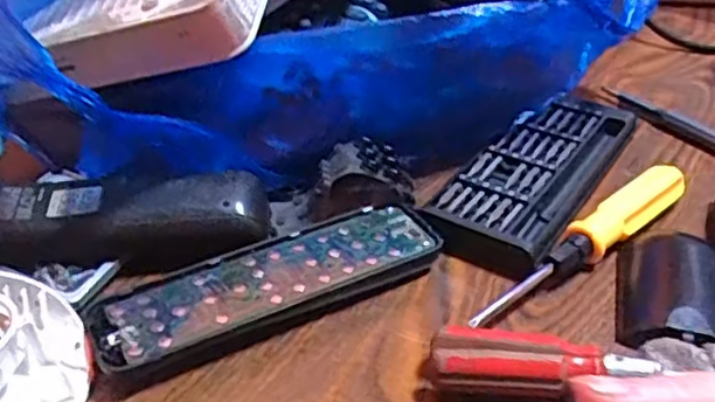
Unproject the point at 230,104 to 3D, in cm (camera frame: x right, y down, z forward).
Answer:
(-6.6, -5.0, 38.6)

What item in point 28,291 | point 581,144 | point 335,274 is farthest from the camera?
point 581,144

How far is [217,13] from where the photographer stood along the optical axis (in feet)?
1.114

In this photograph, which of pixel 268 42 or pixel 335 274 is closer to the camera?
pixel 335 274

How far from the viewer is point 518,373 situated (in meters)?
0.272

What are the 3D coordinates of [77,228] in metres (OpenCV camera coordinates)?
(-0.126, 0.012, 0.332)

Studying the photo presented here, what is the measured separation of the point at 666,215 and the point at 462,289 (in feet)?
0.385

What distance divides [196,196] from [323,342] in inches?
3.58

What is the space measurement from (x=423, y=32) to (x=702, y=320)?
18.0cm

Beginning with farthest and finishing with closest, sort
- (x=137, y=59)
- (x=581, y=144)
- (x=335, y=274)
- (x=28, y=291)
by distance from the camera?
1. (x=581, y=144)
2. (x=137, y=59)
3. (x=335, y=274)
4. (x=28, y=291)

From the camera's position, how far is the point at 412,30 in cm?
36.1

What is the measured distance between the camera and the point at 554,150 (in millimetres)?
405

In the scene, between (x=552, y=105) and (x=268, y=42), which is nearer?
(x=268, y=42)

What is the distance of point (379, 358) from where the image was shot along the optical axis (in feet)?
0.999

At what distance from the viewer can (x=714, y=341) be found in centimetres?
29.2

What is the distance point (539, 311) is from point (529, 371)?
56 millimetres

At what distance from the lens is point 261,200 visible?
0.357 m

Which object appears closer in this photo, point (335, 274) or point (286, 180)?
point (335, 274)

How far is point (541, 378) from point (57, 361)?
0.618ft

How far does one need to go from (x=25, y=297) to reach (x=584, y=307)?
23.5 centimetres

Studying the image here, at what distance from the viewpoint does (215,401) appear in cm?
28.6

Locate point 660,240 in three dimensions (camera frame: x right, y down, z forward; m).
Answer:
(0.143, 0.018, 0.348)

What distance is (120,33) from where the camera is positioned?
0.355 m
